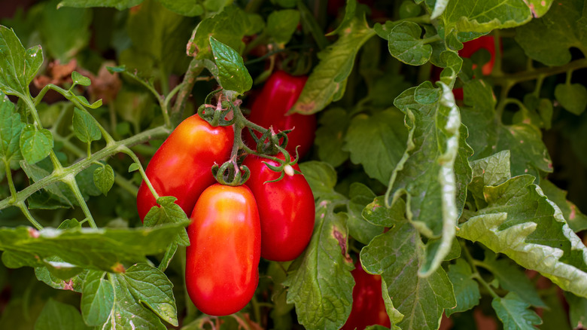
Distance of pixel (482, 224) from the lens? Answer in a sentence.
Seen from the camera, pixel (482, 224) lies at a depth of 39.5 cm.

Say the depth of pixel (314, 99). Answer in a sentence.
Pixel (314, 99) is at a depth of 49.0 cm.

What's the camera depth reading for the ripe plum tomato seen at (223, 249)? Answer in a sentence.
The distance from the camera to the ripe plum tomato seen at (223, 249) is 39.9 cm.

